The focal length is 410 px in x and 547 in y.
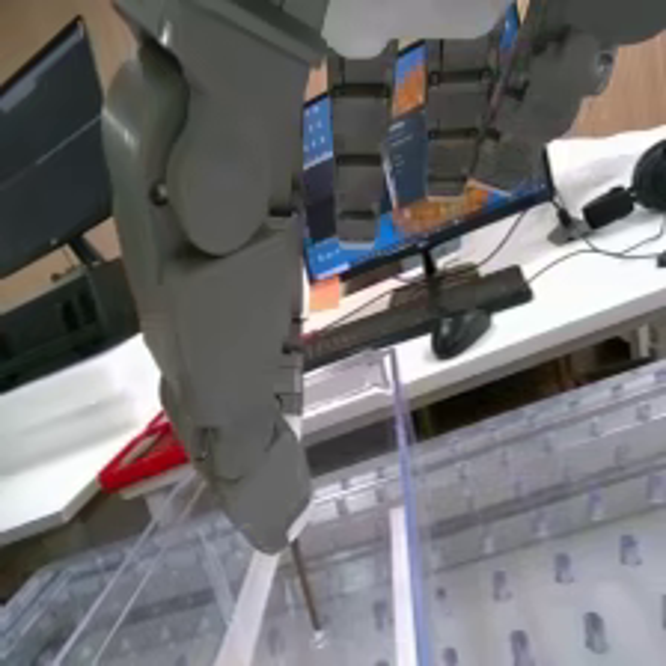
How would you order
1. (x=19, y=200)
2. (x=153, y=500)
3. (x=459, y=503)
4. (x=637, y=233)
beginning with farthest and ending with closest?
(x=19, y=200) → (x=637, y=233) → (x=153, y=500) → (x=459, y=503)

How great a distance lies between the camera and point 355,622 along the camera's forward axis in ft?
0.589

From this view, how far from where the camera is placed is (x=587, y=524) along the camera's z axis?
181 millimetres

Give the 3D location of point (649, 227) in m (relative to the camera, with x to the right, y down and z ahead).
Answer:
(0.570, -0.143, 0.737)

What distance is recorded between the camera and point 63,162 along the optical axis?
97.8 cm

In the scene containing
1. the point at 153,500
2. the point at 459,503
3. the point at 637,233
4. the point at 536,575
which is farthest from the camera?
the point at 637,233

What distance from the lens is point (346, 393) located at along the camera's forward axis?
0.245 m

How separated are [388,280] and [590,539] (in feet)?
3.632

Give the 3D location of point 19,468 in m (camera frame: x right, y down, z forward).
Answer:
(-0.766, 0.248, 0.973)

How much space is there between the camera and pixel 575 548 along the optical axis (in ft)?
0.565

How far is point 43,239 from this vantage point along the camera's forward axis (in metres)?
1.044

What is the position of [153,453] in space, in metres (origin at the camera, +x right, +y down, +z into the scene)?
(-0.298, 0.149, 0.656)

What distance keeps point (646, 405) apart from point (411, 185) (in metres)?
0.723

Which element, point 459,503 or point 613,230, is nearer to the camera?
point 459,503

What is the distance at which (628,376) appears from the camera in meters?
0.249

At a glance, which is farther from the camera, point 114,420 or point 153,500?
point 114,420

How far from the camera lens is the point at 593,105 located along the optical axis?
7.098 feet

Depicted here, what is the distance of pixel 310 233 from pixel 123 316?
475 millimetres

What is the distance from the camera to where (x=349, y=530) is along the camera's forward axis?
0.232m

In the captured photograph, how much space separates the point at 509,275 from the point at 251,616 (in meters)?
0.687

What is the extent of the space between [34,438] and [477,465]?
1075 mm

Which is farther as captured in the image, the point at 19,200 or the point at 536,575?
the point at 19,200

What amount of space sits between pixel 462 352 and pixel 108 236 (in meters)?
2.657
